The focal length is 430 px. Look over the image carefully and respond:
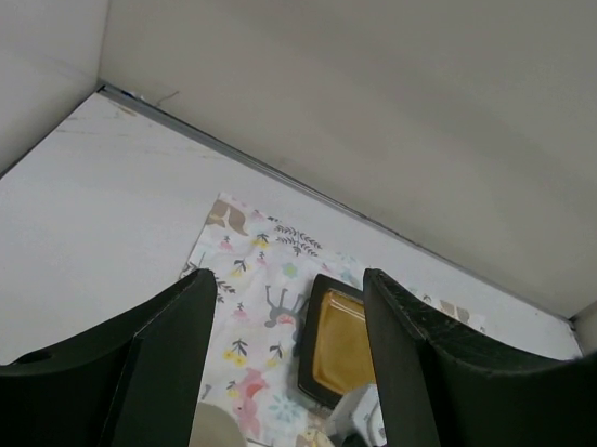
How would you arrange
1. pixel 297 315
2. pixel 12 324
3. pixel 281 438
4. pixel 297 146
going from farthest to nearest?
pixel 297 146, pixel 297 315, pixel 281 438, pixel 12 324

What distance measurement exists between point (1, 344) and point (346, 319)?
414mm

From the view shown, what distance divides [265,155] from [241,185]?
0.347 feet

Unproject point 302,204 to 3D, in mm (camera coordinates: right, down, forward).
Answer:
(8, -35, 769)

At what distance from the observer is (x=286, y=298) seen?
0.593 metres

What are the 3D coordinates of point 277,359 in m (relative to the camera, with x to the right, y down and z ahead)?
(-0.025, 0.167, 0.517)

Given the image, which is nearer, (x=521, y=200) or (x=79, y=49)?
(x=79, y=49)

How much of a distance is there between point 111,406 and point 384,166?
758 millimetres

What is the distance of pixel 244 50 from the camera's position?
67.6cm

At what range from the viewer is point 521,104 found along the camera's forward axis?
696 mm

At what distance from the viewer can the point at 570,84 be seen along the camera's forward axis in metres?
0.670

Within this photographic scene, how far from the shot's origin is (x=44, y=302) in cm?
43.5

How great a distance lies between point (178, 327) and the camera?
10.6 cm

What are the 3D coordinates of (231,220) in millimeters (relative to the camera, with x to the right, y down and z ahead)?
(-102, -5, 648)

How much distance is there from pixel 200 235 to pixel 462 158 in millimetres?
487

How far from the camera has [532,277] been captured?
3.098 feet

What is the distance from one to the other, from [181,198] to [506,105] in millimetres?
548

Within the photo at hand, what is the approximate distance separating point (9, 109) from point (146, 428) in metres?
0.553

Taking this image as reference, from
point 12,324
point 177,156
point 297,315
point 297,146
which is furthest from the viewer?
point 297,146

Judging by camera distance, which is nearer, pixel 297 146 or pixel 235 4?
pixel 235 4

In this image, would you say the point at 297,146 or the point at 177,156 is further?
the point at 297,146

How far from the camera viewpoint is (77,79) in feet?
2.143

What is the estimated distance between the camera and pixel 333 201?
0.825m
